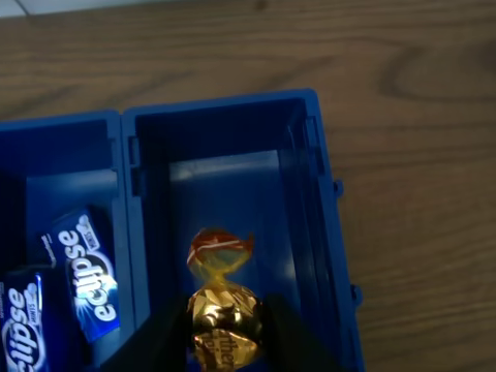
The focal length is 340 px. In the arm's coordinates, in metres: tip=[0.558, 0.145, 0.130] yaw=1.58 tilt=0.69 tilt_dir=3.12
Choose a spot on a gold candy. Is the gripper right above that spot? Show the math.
Gold candy: at (224, 309)
Going straight down, the gripper lands at: (231, 293)
Offset right in the image ≈ -0.002 m
Offset up in the image ≈ -0.001 m
Image right, in the arm's axes = (cos(yaw), sin(yaw)) = (cos(1.58), sin(1.58)) = (-0.009, 1.000)
Image up, in the arm's axes = (-sin(yaw), cos(yaw)) = (-1.000, -0.009)
Move = offset right · image right + offset up · image up = -0.002 · (-0.009, 1.000) + (-0.001) · (-1.000, -0.009) = (0.001, -0.002) m
Goal = tip + move = (0.558, 0.145) + (0.001, -0.002) = (0.559, 0.143) m
Distance to move = √(0.001² + (-0.002)²) = 0.002 m
Lined up (within 0.02 m)? 0.002 < 0.02, so yes
